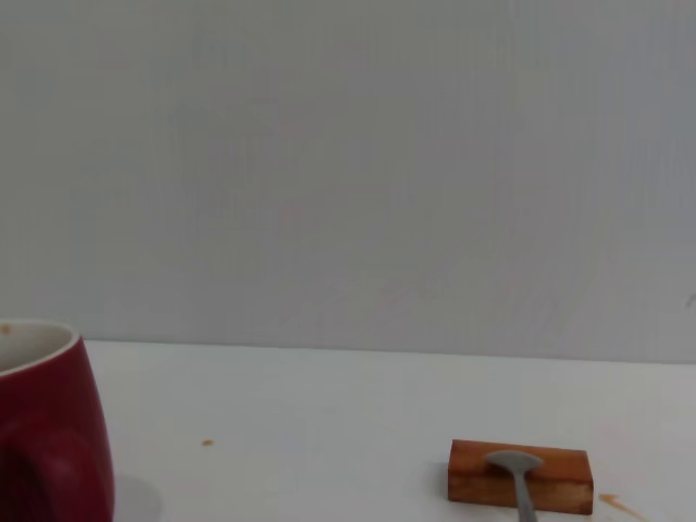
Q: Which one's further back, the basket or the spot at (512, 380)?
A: I can't tell, because I don't see any basket.
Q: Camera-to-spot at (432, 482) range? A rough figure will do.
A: Its depth is about 12 in.
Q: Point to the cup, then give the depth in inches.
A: (50, 431), 8 in
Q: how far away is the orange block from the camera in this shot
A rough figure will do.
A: The orange block sits about 12 in away.
